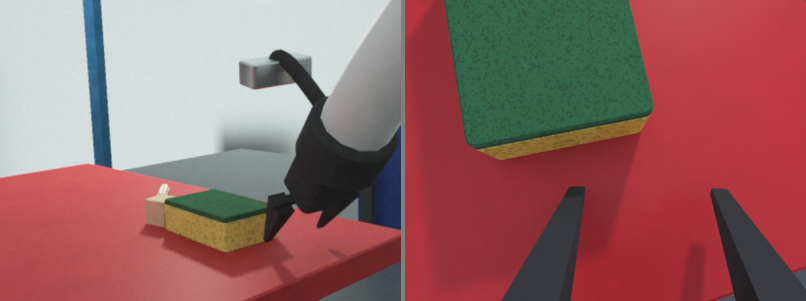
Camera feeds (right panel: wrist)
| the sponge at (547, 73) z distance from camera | 13.4 cm |
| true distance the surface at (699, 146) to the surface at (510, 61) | 9.7 cm |
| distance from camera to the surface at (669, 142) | 16.9 cm |
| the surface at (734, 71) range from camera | 17.6 cm |
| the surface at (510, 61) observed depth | 13.5 cm |
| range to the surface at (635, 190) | 16.5 cm |
